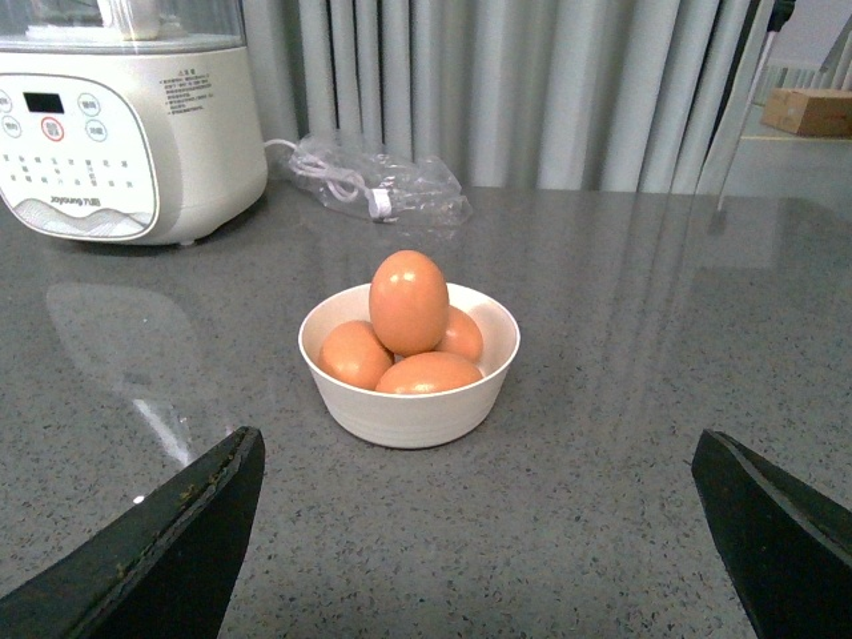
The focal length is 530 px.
Planning a pinch grasp: is the top egg narrower than the 2cm finger gap? Return JSON. Answer: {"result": false}
The white kitchen machine or the white bowl, which one's closer? Return JSON. Answer: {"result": "white bowl"}
How far into the scene is the top egg, counting from the camera? Give it in centimetres. Return JSON. Answer: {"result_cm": 26.6}
